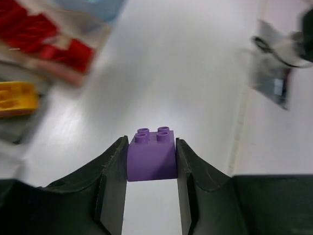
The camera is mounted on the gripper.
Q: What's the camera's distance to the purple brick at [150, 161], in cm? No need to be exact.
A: 13
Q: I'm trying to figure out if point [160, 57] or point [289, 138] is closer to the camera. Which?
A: point [160, 57]
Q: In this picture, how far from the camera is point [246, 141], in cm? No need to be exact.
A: 43
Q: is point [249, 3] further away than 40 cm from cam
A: Yep
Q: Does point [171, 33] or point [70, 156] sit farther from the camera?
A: point [171, 33]
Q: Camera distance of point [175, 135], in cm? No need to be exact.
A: 37
